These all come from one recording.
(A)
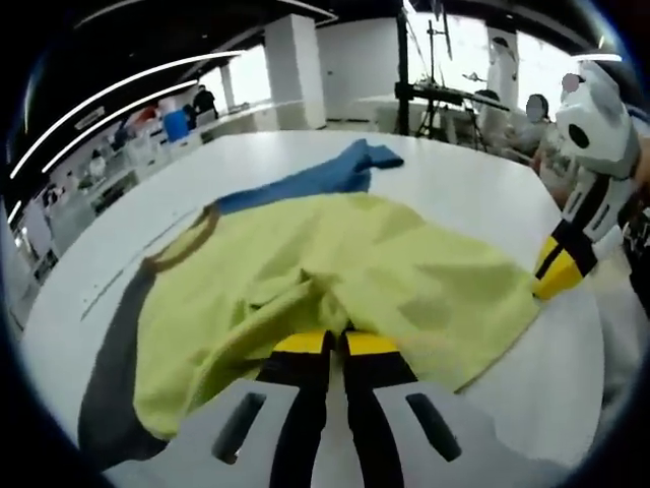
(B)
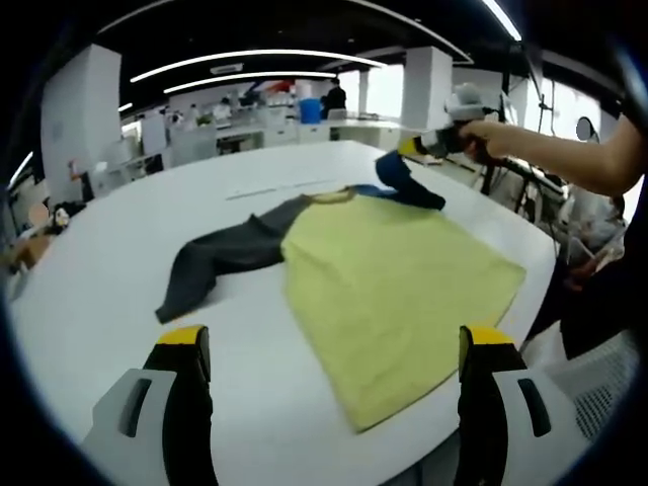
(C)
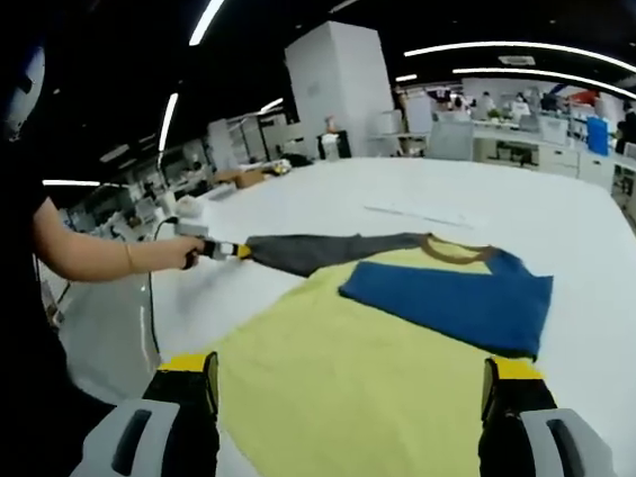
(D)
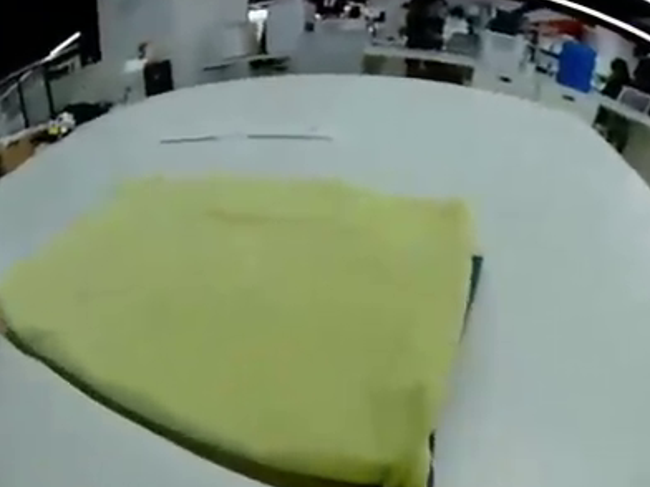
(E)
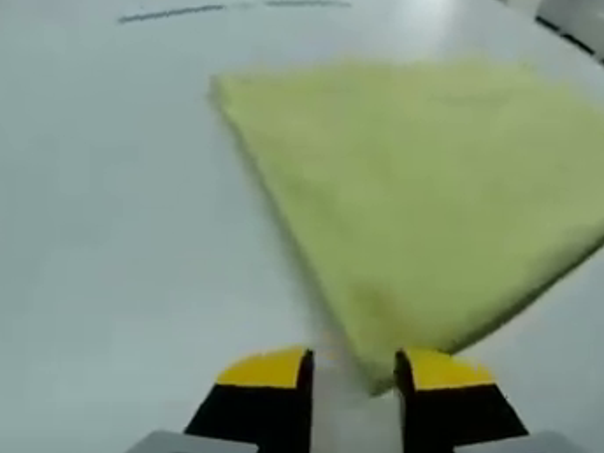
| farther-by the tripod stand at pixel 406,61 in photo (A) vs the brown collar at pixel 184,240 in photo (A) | 10.5 inches |
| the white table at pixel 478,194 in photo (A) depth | 9.9 inches |
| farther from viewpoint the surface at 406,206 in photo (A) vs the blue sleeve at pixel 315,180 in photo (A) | the blue sleeve at pixel 315,180 in photo (A) |
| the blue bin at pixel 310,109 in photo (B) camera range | 92.2 inches |
